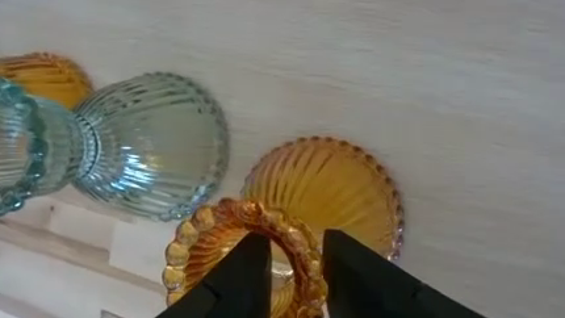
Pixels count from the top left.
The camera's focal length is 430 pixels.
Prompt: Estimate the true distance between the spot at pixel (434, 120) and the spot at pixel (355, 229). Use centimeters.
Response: 5.3

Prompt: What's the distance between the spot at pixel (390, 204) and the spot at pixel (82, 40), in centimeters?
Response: 16.6

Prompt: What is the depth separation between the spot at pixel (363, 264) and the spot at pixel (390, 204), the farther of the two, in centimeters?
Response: 8.0

